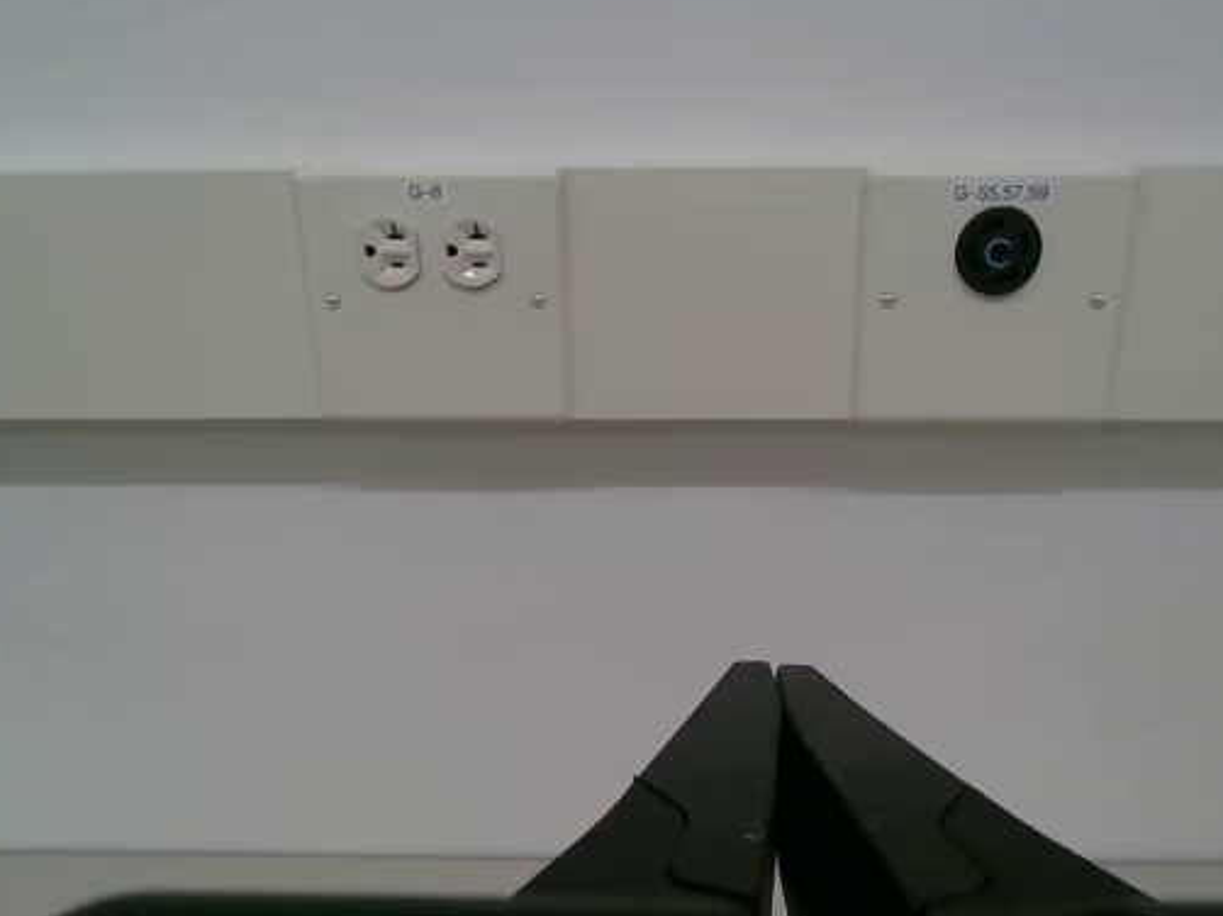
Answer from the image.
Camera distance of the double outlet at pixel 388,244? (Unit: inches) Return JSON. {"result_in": 15.1}
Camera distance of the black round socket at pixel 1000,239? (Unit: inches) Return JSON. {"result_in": 15.0}
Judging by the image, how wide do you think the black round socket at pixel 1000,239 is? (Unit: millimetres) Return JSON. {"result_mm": 35}
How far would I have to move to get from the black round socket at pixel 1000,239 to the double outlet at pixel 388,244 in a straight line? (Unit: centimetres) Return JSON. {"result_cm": 24.8}
